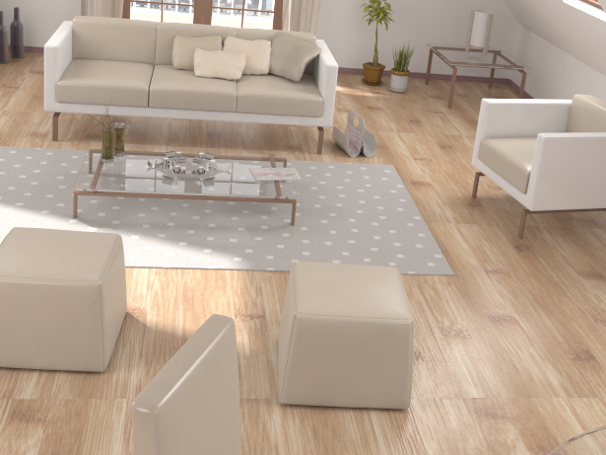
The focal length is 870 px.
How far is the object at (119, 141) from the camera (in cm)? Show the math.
Opposite edges: (119, 121), (119, 156)
Actual size: about 19.8 cm
Size in pixels = 156 - 121 = 35 px
Distance from the camera = focal length * actual size / size in pixels = 870 * 19.8 / 35 = 492.2 cm
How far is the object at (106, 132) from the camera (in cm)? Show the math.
Opposite edges: (104, 104), (112, 160)
Actual size: about 31.3 cm
Size in pixels = sqrt((112 - 104)^2 + (160 - 104)^2) = 57 px
Distance from the camera = focal length * actual size / size in pixels = 870 * 31.3 / 57 = 477.7 cm
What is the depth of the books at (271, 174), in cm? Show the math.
Opposite edges: (251, 174), (298, 174)
Actual size: about 27.1 cm
Size in pixels = 298 - 251 = 47 px
Distance from the camera = focal length * actual size / size in pixels = 870 * 27.1 / 47 = 501.6 cm
